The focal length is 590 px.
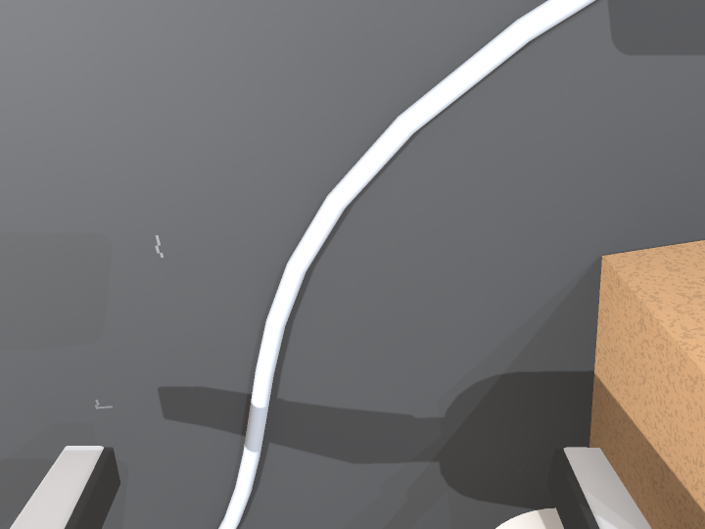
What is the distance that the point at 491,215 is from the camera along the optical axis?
0.146m

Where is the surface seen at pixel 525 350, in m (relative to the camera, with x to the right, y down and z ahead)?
(0.049, 0.024, 0.167)

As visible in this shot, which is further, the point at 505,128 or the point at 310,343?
the point at 310,343

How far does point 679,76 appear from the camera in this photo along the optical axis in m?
0.132

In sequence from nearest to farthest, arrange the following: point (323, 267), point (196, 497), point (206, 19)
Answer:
point (206, 19) < point (323, 267) < point (196, 497)

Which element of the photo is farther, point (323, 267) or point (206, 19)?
point (323, 267)

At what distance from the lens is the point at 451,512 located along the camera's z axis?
0.655 feet

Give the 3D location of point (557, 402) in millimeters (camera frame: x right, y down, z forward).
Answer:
(61, 41, 177)

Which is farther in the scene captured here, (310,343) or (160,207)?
(310,343)

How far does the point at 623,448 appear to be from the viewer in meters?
0.158

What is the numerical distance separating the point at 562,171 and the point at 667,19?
0.123 feet

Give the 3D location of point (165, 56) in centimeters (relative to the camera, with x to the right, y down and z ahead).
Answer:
(-3.9, -4.3, 12.4)

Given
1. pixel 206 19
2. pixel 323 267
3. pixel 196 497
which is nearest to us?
pixel 206 19

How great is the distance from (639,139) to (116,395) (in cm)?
15.2

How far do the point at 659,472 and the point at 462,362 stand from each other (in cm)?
5.4

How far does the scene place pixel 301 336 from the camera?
0.161 metres

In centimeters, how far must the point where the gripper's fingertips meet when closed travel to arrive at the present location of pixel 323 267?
4.9

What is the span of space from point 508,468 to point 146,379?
0.378ft

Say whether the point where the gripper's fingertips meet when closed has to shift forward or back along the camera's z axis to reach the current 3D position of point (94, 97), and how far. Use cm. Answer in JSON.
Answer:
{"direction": "back", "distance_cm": 1.9}

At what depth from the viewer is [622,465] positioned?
161mm

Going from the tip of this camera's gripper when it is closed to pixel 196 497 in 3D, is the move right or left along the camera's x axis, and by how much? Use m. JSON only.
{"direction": "left", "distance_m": 0.046}

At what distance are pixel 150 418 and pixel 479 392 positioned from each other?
9.6cm

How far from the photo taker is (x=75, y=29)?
0.396 ft

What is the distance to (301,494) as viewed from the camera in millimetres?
192

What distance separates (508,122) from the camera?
135 mm

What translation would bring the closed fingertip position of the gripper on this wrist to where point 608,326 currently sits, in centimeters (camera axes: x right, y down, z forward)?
(7.1, -3.3, 0.9)

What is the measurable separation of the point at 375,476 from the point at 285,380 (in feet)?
0.159
